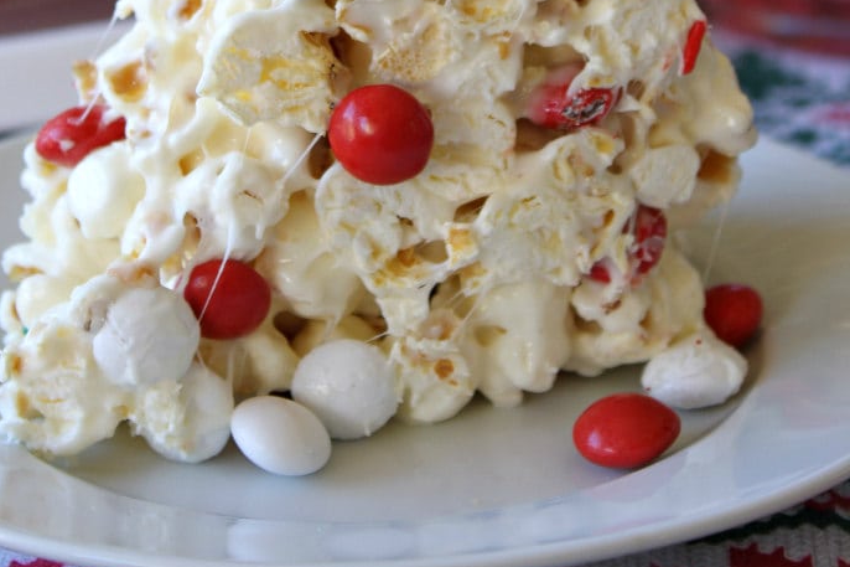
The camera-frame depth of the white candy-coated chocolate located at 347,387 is 0.376 m.
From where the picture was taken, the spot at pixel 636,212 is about 0.387 m away.
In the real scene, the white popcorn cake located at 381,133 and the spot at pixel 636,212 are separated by 0.042 m, point to point.
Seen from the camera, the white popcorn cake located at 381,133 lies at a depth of 0.366 m.
